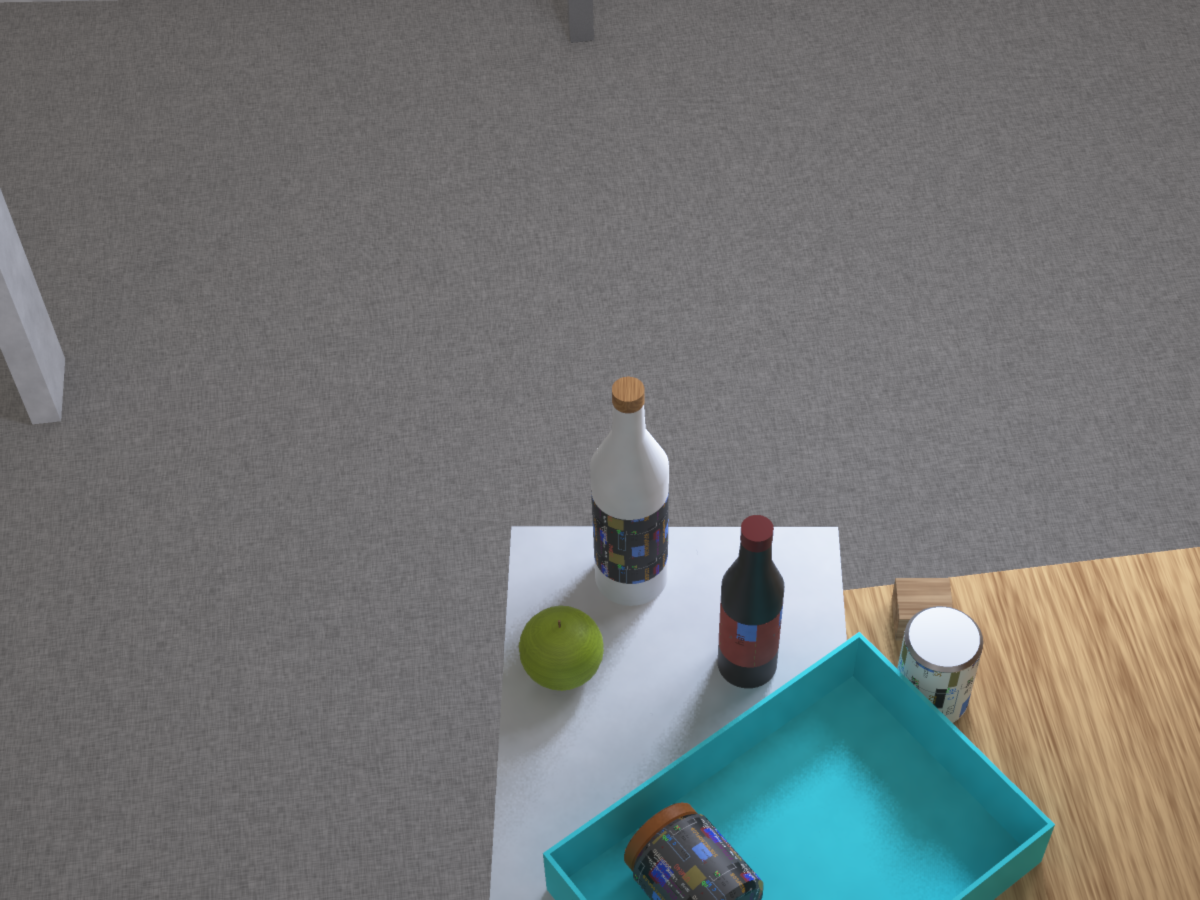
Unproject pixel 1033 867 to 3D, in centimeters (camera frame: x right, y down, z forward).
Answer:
(40.2, 38.7, 170.9)

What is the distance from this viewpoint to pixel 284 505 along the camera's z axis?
121.28 inches

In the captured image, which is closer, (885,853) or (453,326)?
(885,853)

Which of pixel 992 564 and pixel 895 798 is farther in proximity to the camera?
pixel 992 564

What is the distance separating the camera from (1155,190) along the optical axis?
3496mm

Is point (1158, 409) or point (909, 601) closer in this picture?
point (909, 601)

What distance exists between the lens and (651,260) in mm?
3412

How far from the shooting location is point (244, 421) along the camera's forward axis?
3195mm

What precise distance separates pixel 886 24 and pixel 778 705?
2377 millimetres

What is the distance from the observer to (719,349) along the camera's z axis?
3273 millimetres

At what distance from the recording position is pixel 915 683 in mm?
1755

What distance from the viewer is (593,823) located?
166.7cm

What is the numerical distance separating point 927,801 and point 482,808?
3.624ft

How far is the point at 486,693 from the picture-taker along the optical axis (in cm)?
284.6

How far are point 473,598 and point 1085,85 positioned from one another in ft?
5.530

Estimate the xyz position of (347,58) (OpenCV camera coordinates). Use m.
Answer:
(-0.519, -0.804, 3.789)

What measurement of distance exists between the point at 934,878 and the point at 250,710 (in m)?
1.416

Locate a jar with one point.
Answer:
(688, 860)

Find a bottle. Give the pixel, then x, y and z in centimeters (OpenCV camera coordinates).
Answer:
(751, 609), at (14.2, 14.9, 172.7)
